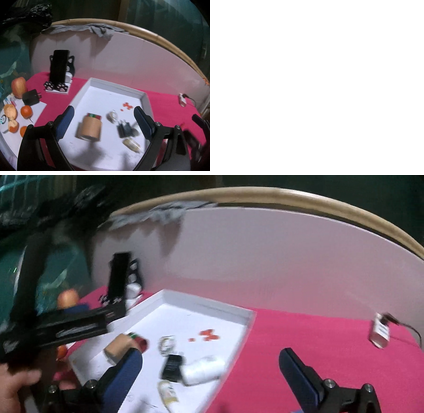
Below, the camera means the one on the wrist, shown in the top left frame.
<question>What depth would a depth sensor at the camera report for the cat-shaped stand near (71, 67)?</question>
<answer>32.6 cm</answer>
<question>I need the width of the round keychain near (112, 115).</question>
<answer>3.5 cm</answer>
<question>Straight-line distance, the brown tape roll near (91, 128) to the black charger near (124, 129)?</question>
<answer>9.3 cm</answer>
